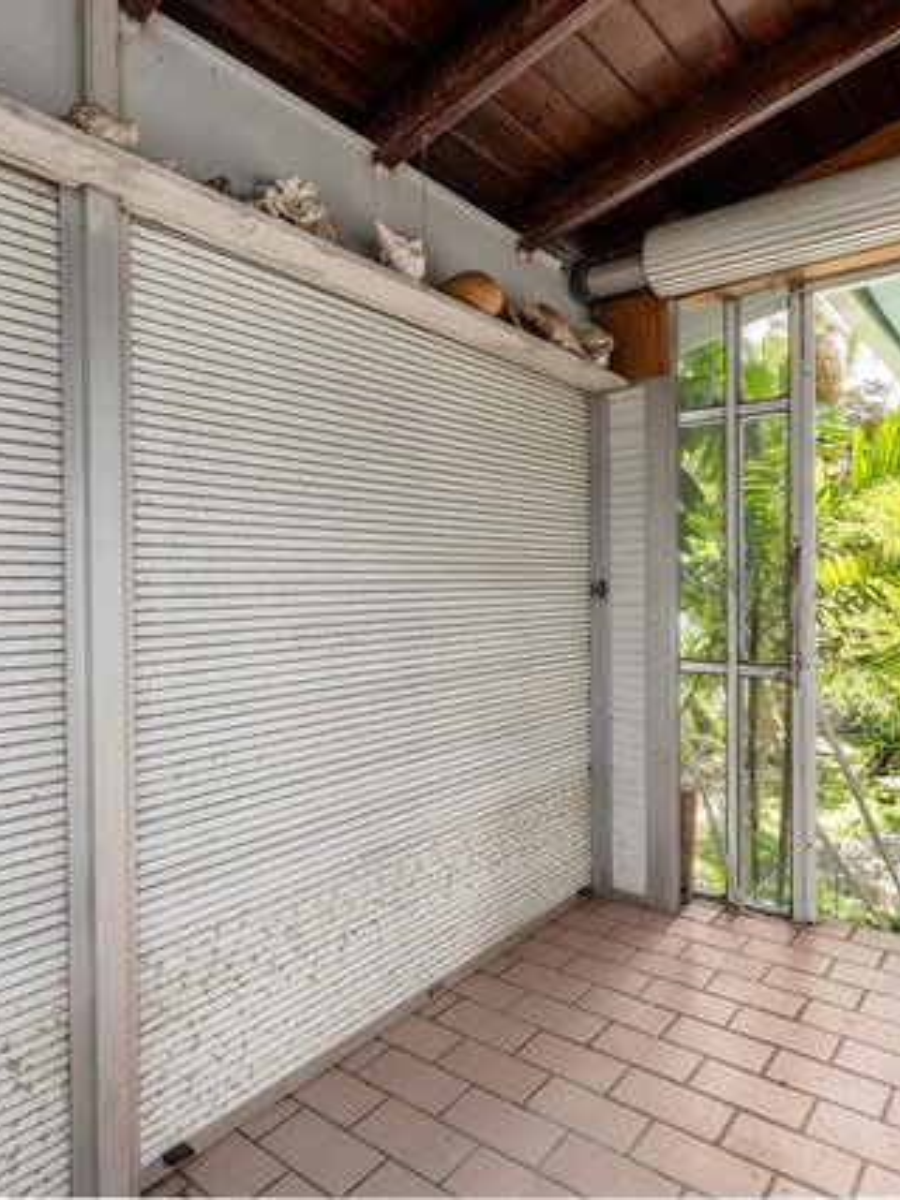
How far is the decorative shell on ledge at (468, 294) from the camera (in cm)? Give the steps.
Edges: (444, 279), (504, 308)
Real span ~ 23.0 cm
Span in pixels = sqrt((504 - 444)**2 + (308 - 279)**2) = 67 px
Focal length ~ 760 px
Depth = focal length * real span / span in pixels = 760 * 23.0 / 67 = 260.9 cm
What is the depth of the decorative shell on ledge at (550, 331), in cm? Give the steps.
Edges: (508, 307), (581, 344)
Real span ~ 32.2 cm
Span in pixels = sqrt((581 - 508)**2 + (344 - 307)**2) = 82 px
Depth = focal length * real span / span in pixels = 760 * 32.2 / 82 = 298.4 cm
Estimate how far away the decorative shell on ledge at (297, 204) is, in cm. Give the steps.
Edges: (250, 196), (334, 235)
Real span ~ 24.8 cm
Span in pixels = sqrt((334 - 250)**2 + (235 - 196)**2) = 93 px
Depth = focal length * real span / span in pixels = 760 * 24.8 / 93 = 202.7 cm
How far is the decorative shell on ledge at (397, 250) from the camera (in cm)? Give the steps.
Edges: (374, 221), (421, 282)
Real span ~ 24.0 cm
Span in pixels = sqrt((421 - 374)**2 + (282 - 221)**2) = 77 px
Depth = focal length * real span / span in pixels = 760 * 24.0 / 77 = 236.9 cm
